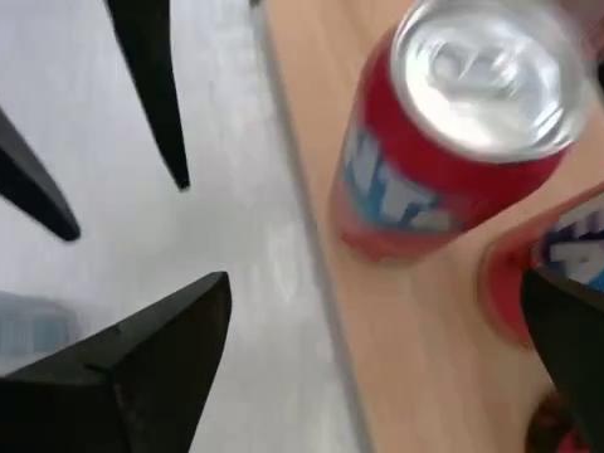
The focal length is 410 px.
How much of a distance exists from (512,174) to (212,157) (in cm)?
20.8

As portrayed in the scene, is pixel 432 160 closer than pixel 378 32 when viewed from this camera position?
Yes

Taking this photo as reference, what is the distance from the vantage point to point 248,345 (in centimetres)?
24.8

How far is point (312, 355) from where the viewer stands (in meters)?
0.247

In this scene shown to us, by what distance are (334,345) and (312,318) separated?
2.1 centimetres

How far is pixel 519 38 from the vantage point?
115 mm

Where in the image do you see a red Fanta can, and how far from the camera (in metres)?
(463, 126), 0.107 metres

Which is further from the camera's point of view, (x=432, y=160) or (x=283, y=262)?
(x=283, y=262)

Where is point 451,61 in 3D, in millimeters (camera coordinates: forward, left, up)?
(111, -43, 47)

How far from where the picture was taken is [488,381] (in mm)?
201

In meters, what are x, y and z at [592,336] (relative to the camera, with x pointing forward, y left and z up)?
(0.075, -0.057, -0.022)

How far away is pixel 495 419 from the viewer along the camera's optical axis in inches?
7.71

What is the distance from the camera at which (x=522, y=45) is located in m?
0.114

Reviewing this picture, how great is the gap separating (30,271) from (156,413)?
230 millimetres

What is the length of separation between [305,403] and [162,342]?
7.39 inches

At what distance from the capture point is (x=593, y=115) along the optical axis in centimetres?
24.5

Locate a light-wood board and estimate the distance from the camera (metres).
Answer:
(375, 316), 0.210 metres

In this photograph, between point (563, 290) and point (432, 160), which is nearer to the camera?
point (563, 290)

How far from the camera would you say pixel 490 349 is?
20.5cm
